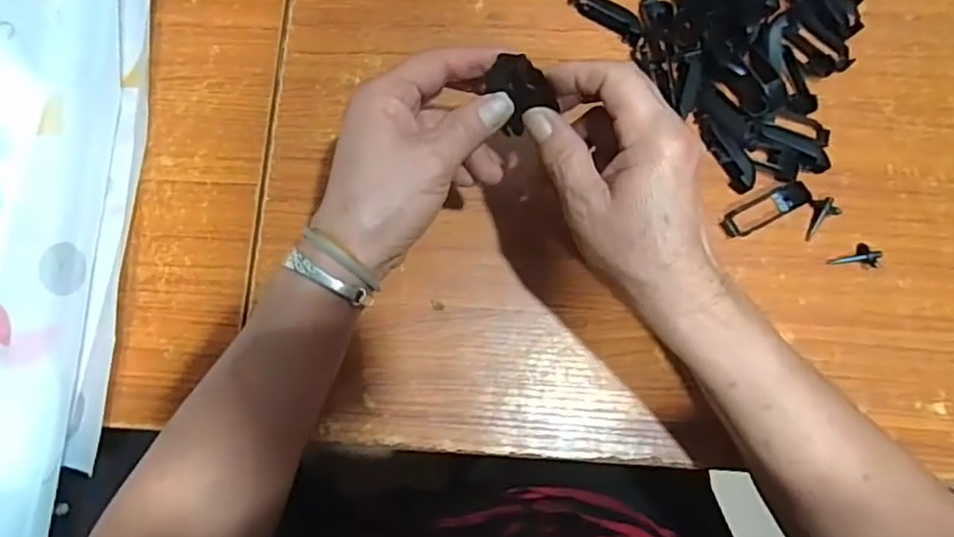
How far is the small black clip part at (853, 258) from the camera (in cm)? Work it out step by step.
Edges: (828, 259), (880, 263)
True size ≈ 3.3 cm
Apparent size = √((880 − 828)² + (263 − 259)²) = 52 px
Focal length ≈ 620 px
Distance from the camera = focal length × true size ÷ apparent size = 620 × 3.3 ÷ 52 = 39.3 cm
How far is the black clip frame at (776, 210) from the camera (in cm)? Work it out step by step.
Edges: (722, 231), (806, 187)
True size ≈ 6.1 cm
Apparent size = √((806 − 722)² + (231 − 187)²) = 95 px
Distance from the camera = focal length × true size ÷ apparent size = 620 × 6.1 ÷ 95 = 39.8 cm
